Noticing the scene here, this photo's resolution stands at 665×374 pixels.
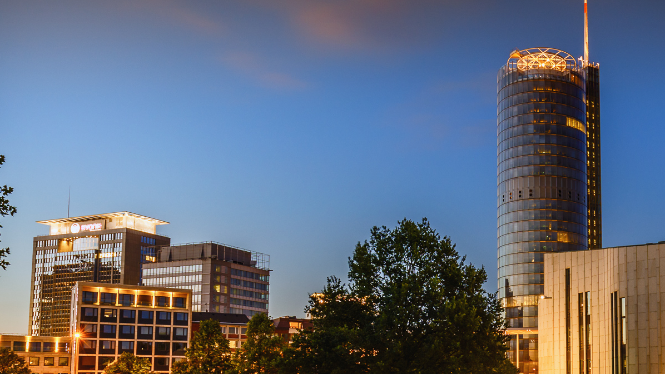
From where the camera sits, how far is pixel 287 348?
60752mm

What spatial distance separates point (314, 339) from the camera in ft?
193

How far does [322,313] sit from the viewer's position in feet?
204

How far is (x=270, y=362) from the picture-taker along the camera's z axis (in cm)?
8064

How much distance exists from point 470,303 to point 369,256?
8.42m

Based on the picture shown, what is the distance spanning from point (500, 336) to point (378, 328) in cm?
1018

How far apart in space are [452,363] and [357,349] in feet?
23.8

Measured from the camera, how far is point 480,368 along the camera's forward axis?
57.7 meters

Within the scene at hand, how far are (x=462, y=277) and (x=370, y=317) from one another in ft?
24.6

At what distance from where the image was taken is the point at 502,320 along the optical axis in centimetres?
6150

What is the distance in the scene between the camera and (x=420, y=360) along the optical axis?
56.1m

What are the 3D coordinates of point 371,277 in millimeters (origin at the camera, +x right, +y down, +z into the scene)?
(2985, 6769, 61151)

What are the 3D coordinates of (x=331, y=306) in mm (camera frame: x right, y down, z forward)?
(-50, 8974, 61353)

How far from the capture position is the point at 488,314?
60.1 metres

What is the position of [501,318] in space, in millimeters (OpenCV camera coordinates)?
(13139, 10265, 62461)

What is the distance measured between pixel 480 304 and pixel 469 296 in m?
1.04

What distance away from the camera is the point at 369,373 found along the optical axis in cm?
5789

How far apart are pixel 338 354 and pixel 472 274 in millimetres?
11817
